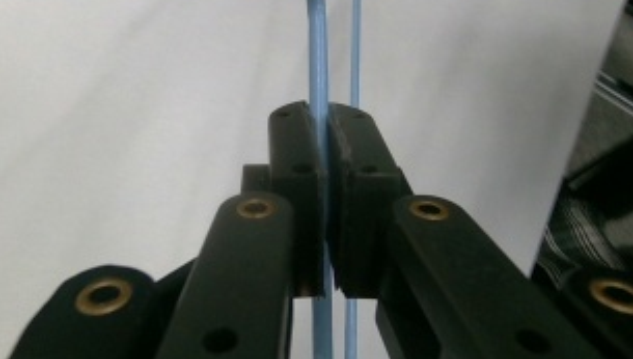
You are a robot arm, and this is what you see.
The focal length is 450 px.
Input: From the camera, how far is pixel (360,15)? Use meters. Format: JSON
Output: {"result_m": 0.335}
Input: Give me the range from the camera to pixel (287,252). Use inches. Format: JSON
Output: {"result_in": 2.7}
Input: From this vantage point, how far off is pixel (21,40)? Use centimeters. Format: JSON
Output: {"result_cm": 26.3}
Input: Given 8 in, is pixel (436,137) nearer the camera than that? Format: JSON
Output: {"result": false}
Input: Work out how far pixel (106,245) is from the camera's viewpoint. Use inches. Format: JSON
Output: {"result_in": 9.2}
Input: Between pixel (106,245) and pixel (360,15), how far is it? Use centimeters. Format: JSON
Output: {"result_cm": 23.6}
